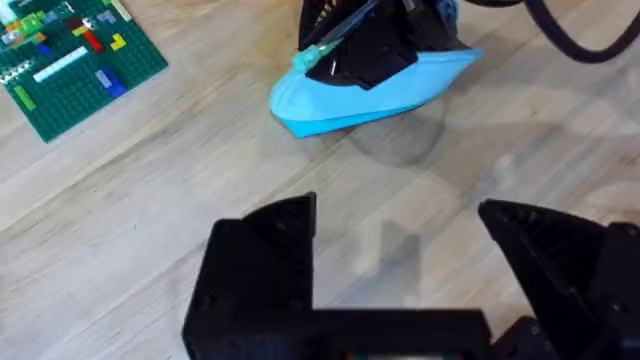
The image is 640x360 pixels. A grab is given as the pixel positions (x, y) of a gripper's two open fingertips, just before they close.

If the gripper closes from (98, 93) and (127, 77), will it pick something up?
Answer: Yes

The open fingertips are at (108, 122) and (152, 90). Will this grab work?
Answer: No

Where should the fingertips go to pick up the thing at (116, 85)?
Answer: [[95, 93], [126, 73]]

